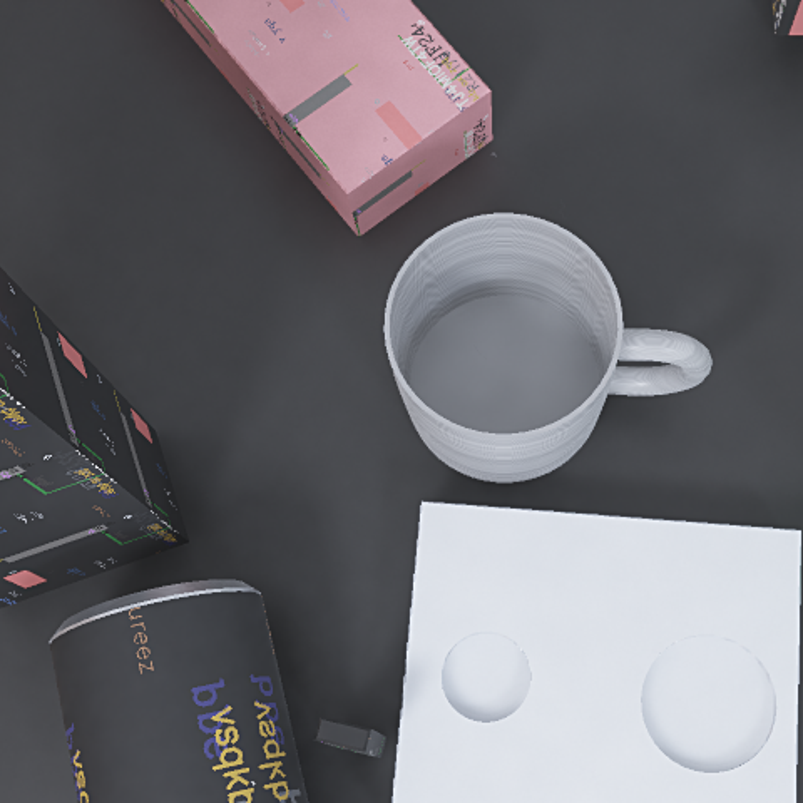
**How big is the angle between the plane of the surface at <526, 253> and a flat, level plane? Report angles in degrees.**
About 89°

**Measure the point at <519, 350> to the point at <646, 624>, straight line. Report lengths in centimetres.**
About 11 cm

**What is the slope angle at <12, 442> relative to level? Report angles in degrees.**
About 90°

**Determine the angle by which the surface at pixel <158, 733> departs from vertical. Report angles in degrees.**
About 90°

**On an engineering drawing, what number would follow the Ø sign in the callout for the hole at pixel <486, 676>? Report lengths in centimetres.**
About 3 cm

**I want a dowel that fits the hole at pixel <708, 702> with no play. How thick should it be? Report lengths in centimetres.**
About 4 cm

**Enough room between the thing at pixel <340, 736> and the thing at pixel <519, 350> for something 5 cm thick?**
Yes

